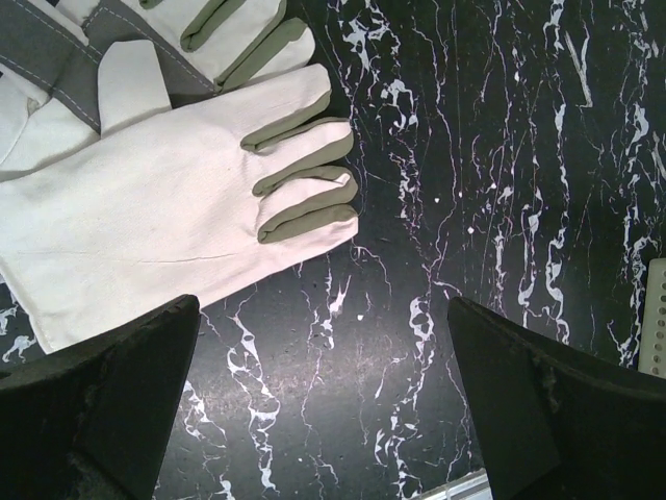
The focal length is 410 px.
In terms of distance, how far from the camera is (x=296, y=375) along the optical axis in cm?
34.1

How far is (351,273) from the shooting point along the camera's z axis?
1.141 feet

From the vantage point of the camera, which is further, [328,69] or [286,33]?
[328,69]

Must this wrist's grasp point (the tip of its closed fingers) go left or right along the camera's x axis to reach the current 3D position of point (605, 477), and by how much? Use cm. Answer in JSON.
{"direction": "right", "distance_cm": 4.8}

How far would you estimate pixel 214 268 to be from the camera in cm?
29.7

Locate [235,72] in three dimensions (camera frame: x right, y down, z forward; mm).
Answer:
(-63, -128, 286)

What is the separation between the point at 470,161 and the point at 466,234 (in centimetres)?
6.8

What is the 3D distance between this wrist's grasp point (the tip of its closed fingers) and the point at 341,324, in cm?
20.6

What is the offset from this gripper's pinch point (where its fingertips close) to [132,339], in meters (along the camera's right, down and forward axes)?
(-0.047, 0.002, -0.049)

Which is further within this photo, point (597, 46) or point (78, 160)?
point (597, 46)

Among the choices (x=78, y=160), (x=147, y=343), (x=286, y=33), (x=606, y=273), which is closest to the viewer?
(x=147, y=343)

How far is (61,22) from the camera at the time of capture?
0.795 ft

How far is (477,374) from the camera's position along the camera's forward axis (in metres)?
0.122

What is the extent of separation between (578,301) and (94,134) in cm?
49.1

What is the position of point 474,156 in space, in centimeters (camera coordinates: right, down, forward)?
(13.9, -9.0, 37.9)

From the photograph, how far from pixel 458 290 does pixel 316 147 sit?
195mm

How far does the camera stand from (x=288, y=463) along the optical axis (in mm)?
348

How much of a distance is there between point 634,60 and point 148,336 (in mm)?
560

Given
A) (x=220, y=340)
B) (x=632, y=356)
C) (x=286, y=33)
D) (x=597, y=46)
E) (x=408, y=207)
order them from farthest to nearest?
(x=632, y=356) > (x=597, y=46) > (x=408, y=207) > (x=220, y=340) > (x=286, y=33)

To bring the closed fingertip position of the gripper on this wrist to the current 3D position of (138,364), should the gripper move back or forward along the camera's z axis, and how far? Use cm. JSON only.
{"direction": "back", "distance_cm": 4.7}

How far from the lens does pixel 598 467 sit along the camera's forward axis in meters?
0.068

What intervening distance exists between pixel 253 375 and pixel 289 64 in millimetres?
240

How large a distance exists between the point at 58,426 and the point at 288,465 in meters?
0.314

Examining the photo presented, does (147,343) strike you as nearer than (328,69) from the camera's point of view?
Yes

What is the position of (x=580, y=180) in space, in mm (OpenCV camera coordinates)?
(273, -78, 433)

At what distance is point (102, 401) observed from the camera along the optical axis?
3.41 inches

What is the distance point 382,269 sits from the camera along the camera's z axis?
35.8 centimetres
